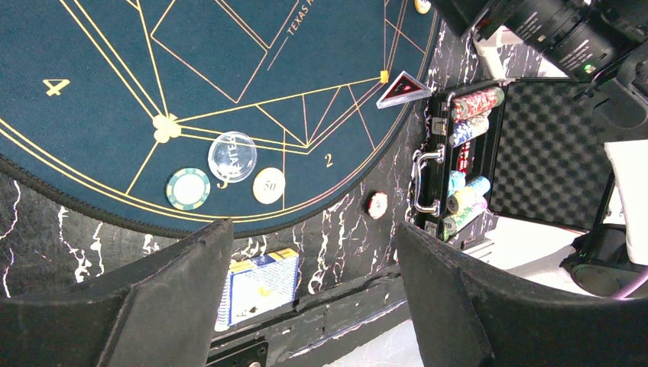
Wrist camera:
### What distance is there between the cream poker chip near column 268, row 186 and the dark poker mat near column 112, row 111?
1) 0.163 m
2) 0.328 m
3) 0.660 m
1)

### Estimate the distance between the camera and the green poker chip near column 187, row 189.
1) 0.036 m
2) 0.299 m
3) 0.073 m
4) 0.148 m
2)

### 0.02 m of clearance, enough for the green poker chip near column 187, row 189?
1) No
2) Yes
1)

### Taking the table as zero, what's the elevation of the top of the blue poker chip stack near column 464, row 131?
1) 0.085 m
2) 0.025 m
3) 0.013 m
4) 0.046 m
4)

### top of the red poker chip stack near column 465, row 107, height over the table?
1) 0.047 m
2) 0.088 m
1)

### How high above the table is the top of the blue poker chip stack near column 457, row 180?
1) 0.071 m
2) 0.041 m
2)

